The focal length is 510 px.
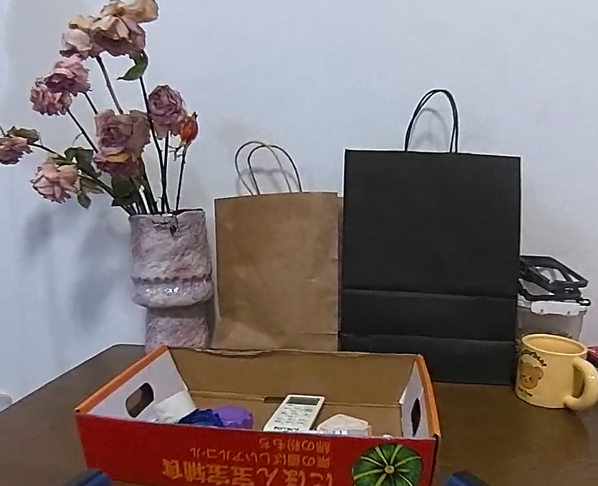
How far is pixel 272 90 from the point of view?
2.719 feet

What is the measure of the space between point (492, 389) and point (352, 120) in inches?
18.20

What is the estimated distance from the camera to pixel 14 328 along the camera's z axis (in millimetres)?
989

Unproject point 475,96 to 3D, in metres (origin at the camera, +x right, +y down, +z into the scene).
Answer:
(0.278, -0.244, 0.762)

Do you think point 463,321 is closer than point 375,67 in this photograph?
Yes

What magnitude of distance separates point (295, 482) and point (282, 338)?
0.39 meters

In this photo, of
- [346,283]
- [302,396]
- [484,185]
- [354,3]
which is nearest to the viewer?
[302,396]

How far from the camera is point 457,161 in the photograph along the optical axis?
2.226ft

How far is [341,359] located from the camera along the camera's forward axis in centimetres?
60.3

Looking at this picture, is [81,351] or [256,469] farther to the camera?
[81,351]

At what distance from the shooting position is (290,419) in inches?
20.13

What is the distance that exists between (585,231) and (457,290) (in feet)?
0.90

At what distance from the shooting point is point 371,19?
2.570ft

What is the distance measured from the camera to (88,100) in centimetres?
89.0

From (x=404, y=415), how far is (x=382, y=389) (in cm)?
5.5

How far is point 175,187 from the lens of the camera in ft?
2.87

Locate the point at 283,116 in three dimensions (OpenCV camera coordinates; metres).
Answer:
(-0.024, -0.211, 0.828)

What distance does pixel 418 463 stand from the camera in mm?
372

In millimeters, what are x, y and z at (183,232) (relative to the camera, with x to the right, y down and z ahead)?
(-175, -19, 765)

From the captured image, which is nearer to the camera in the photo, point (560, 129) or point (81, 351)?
point (560, 129)

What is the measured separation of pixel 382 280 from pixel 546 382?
0.869ft

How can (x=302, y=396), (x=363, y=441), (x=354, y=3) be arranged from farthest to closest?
(x=354, y=3) > (x=302, y=396) > (x=363, y=441)

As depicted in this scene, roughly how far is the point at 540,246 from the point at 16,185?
1.00 meters
